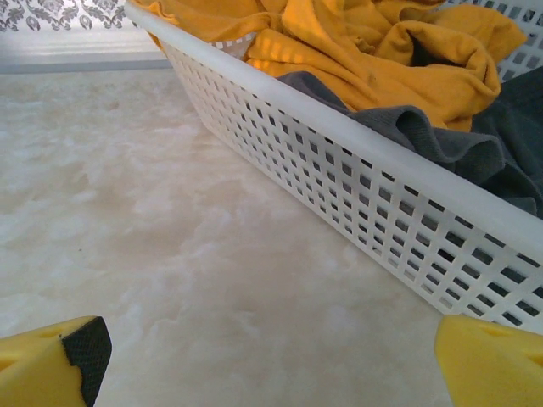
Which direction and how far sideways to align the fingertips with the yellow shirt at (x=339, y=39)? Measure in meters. 0.04 m to the right
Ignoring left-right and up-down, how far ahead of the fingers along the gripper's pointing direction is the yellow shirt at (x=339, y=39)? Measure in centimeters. 15 cm
